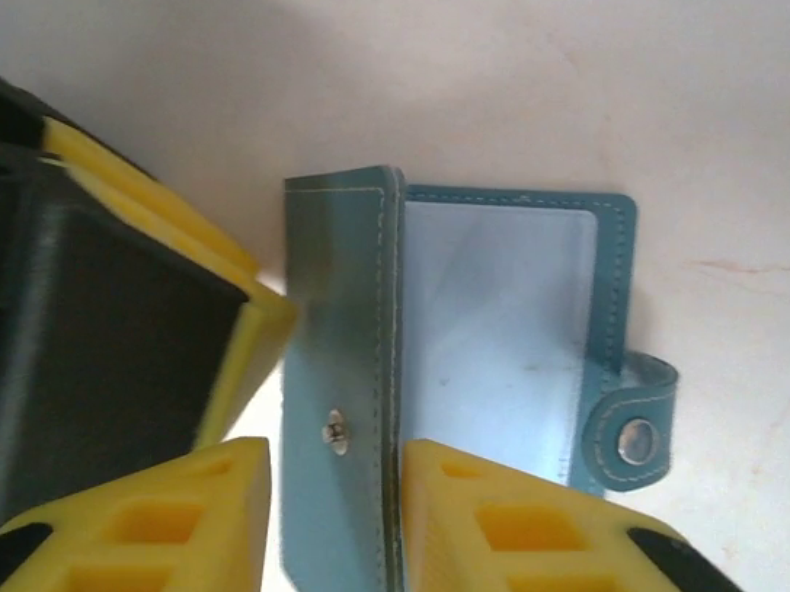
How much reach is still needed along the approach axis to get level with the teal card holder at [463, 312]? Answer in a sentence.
Moving straight along its axis, the tool tip reaches the level of the teal card holder at [463, 312] after 0.065 m.

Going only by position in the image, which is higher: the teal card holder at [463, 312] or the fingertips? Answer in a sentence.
The teal card holder at [463, 312] is higher in the image.

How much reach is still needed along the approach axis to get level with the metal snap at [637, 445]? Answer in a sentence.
Moving straight along its axis, the tool tip reaches the level of the metal snap at [637, 445] after 0.031 m.

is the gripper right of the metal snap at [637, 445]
nope

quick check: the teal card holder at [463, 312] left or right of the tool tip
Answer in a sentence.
In the photo, the teal card holder at [463, 312] is found to the right of the gripper.

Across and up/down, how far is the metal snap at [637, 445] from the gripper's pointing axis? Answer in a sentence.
The in-plane displacement from the gripper axis to the metal snap at [637, 445] amounts to 0.071 m right and 0.026 m down.

